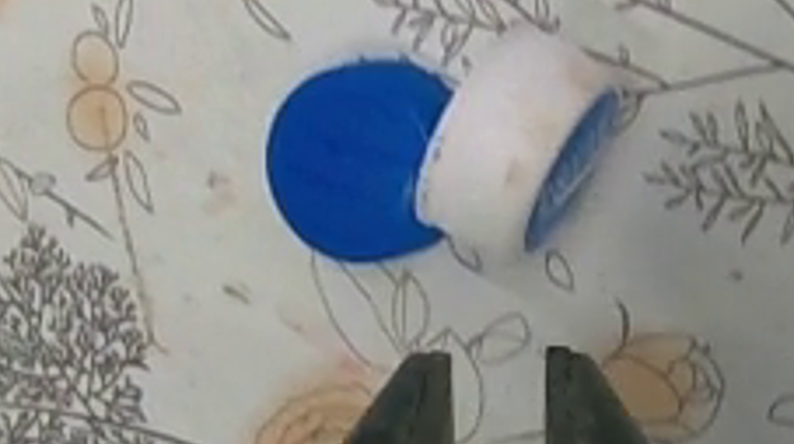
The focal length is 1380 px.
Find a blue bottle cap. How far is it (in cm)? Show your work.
Location: (351, 131)
Opposite edges: (347, 260), (362, 65)
Apparent size = √((362 - 347)² + (260 - 65)²) = 196 px
Physical size ≈ 2.9 cm
Distance from the camera = focal length × physical size / apparent size = 1380 × 2.9 / 196 = 20.4 cm
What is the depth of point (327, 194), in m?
0.202
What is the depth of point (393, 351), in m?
0.216
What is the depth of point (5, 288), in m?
0.247
